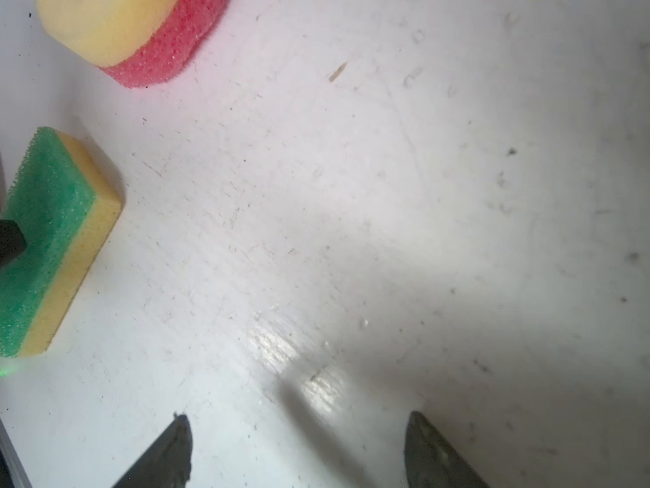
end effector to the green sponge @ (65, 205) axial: 0.092 meters
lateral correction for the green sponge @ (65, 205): left
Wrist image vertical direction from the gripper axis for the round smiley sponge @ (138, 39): up
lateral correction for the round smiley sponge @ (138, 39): left
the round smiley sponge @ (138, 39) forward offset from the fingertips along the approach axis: 0.094 meters
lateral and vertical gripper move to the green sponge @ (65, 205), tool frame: 0.123 meters to the left, then 0.041 meters up
